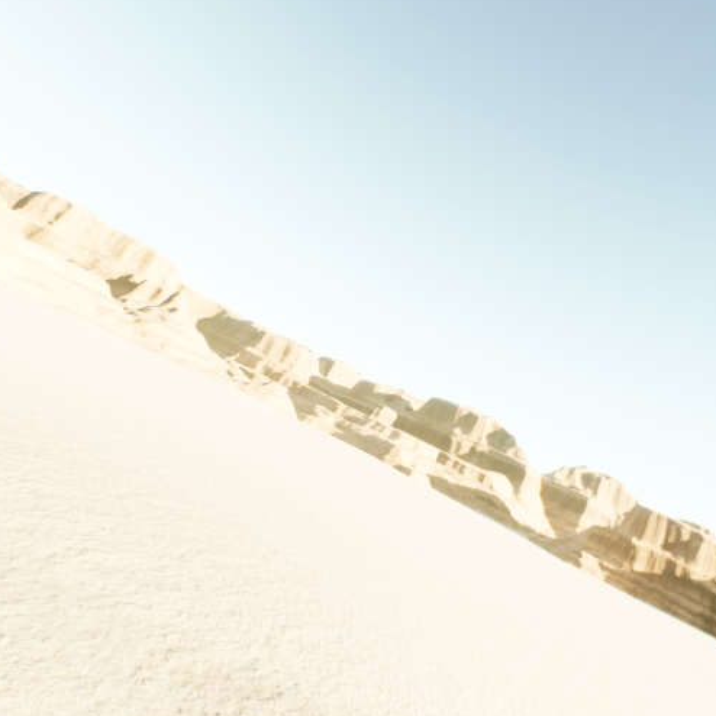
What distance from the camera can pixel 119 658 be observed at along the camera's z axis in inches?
340

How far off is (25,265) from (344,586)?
8545 cm

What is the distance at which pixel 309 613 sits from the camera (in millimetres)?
13984

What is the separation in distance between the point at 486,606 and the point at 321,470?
22923 mm

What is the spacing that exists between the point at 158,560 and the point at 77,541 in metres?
2.05

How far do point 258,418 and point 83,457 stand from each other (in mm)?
49149

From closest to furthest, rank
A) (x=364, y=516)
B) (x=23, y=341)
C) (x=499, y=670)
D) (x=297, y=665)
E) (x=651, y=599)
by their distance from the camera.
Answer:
(x=297, y=665) < (x=499, y=670) < (x=364, y=516) < (x=23, y=341) < (x=651, y=599)

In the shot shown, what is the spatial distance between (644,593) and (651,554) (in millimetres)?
6575

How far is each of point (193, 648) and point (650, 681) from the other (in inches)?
1114

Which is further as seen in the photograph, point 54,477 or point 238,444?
point 238,444

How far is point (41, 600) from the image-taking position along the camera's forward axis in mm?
9151

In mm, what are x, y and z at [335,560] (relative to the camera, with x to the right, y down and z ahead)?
(-904, 8549, 20116)

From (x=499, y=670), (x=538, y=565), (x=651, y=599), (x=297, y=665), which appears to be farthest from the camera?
(x=651, y=599)

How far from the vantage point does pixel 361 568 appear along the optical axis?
20.7m

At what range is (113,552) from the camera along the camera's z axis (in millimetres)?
12069

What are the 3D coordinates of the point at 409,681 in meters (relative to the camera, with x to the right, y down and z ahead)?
(1.42, 8.73, 12.86)

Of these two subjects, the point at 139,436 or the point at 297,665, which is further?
the point at 139,436

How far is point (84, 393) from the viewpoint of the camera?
92.0ft

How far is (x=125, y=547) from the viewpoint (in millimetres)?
12636

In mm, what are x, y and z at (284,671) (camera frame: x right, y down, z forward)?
(-1583, 6895, 10609)

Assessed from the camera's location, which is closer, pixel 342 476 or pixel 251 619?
pixel 251 619

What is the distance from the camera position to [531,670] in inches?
727

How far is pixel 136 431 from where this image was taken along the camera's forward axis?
25282mm
